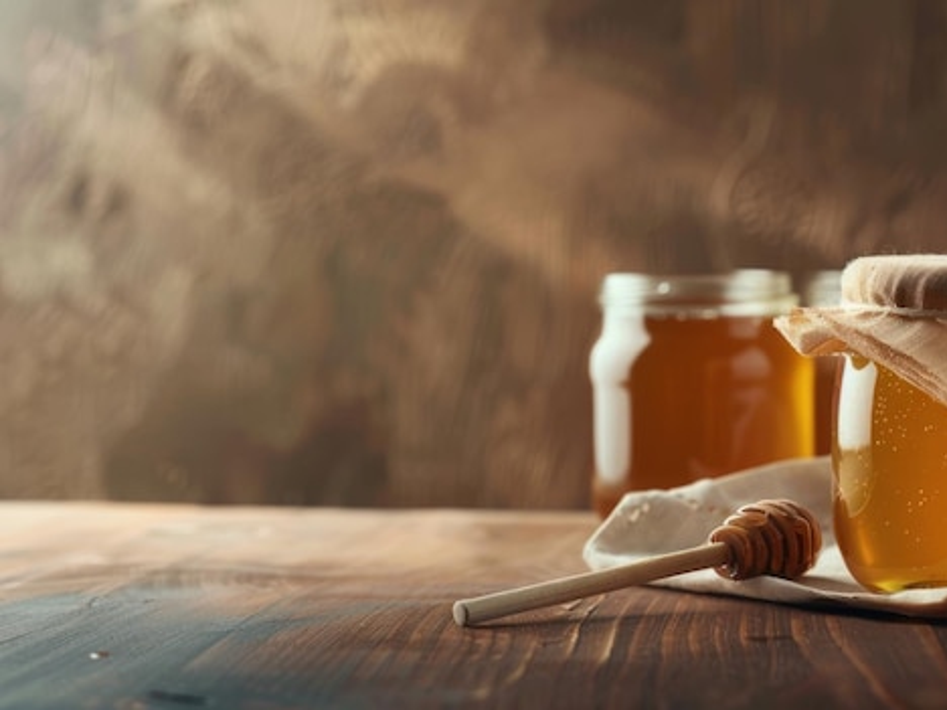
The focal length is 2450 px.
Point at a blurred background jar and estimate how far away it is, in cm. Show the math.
Location: (695, 381)
Opposite edges: (593, 476), (792, 290)
Apparent size = √((792 - 593)² + (476 - 290)²) = 272 px
True size ≈ 10.2 cm
Depth = focal length × true size / apparent size = 2450 × 10.2 / 272 = 91.9 cm
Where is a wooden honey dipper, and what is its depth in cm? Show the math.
Location: (725, 553)
Opposite edges: (454, 617), (818, 528)
Apparent size = √((818 - 454)² + (617 - 528)²) = 375 px
True size ≈ 11.9 cm
Depth = focal length × true size / apparent size = 2450 × 11.9 / 375 = 77.7 cm
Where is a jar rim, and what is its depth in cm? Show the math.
Location: (701, 292)
Opposite edges: (599, 292), (794, 292)
Apparent size = 794 - 599 = 195 px
True size ≈ 7.3 cm
Depth = focal length × true size / apparent size = 2450 × 7.3 / 195 = 91.7 cm
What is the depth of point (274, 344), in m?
1.020
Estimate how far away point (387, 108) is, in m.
1.006
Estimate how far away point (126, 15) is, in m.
1.020
